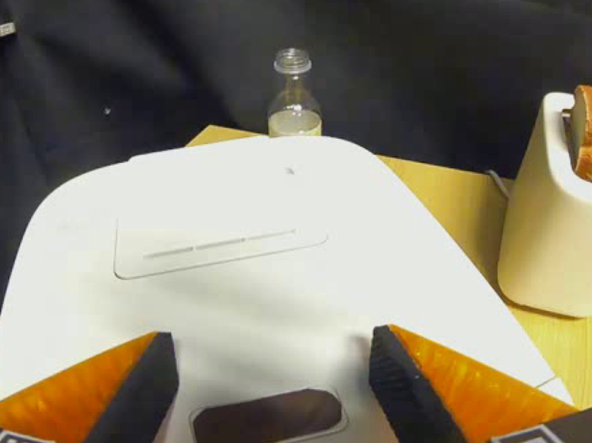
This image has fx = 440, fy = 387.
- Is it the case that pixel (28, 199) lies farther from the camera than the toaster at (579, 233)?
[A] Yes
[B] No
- A
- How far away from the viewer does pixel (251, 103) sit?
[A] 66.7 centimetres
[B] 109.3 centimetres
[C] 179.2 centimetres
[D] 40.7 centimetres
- A
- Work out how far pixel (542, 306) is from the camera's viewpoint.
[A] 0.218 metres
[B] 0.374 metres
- B
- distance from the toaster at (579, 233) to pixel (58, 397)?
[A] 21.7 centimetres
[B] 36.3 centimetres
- B
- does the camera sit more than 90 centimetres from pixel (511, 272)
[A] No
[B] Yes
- A
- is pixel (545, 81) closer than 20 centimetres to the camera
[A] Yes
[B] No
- B
